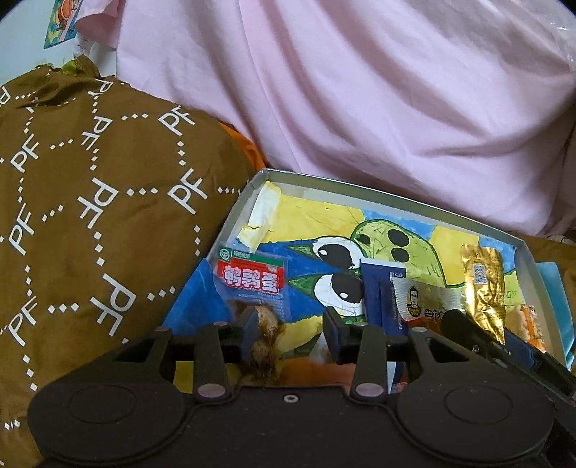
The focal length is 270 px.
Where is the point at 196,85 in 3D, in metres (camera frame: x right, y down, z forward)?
(-0.118, -0.202, 0.275)

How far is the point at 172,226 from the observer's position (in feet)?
0.574

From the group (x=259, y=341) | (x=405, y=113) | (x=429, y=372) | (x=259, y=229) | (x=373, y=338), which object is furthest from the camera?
(x=405, y=113)

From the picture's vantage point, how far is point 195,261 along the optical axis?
0.188 m

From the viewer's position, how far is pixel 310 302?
0.701ft

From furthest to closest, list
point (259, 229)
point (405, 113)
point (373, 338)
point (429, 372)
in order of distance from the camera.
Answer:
point (405, 113), point (259, 229), point (373, 338), point (429, 372)

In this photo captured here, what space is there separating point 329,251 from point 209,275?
116 millimetres

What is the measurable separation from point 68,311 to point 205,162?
0.502 feet

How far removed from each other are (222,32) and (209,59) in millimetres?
41

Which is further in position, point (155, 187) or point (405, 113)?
point (405, 113)

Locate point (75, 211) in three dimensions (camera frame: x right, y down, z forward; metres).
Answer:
(-0.144, -0.025, 0.136)

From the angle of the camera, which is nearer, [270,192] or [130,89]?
[130,89]

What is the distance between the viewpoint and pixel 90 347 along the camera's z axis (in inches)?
4.82

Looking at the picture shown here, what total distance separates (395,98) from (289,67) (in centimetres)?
13.4

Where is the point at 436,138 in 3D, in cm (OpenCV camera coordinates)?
(18.2, -13.8, 28.2)

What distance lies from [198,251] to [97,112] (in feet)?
0.516

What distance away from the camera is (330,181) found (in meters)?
0.281

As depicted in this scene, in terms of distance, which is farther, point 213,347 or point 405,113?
point 405,113

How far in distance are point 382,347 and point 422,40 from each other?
14.32 inches

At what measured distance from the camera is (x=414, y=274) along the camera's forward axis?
24.3 cm

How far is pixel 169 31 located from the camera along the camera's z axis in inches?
9.33

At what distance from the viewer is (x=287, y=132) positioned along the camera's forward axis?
0.983 feet

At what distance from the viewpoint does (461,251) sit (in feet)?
0.876
